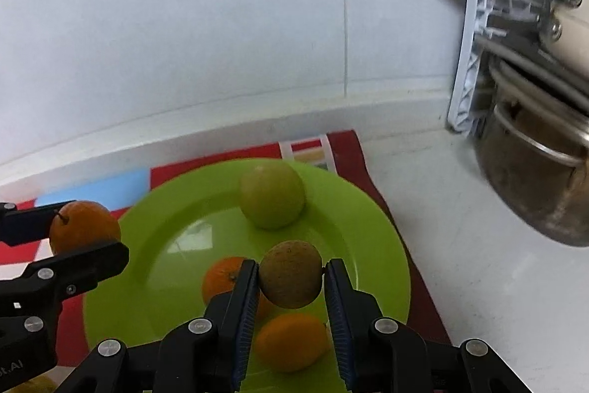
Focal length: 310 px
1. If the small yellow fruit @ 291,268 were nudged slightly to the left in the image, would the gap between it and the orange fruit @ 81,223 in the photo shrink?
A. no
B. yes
B
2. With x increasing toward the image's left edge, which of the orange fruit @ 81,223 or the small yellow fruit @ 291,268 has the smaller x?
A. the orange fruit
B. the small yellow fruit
B
